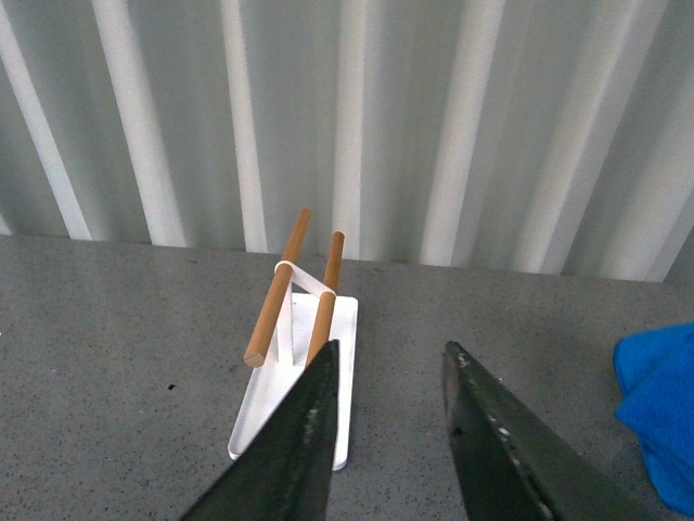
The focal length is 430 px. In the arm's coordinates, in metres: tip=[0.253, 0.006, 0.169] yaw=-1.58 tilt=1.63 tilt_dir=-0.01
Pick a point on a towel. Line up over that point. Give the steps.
Towel: pixel (657, 408)
Going straight down, the gripper lands: below the picture
Gap right in the picture: about 0.241 m
Gap up in the picture: about 0.170 m
Picture right, in the arm's axes = (cos(yaw), sin(yaw)) = (cos(-1.58), sin(-1.58)) = (-0.009, -1.000)
Picture up, in the arm's axes = (-sin(yaw), cos(yaw)) = (1.000, -0.009)
Move = gap right * picture right + gap up * picture up = 0.241 * (-0.009, -1.000) + 0.170 * (1.000, -0.009) = (0.168, -0.243) m
New position = tip + move = (0.253, 0.006) + (0.168, -0.243) = (0.421, -0.237) m
Length of the move = sqrt(0.168^2 + (-0.243)^2) = 0.295 m
Lined up to begin with (within 0.02 m)? 0.295 >= 0.02, so no
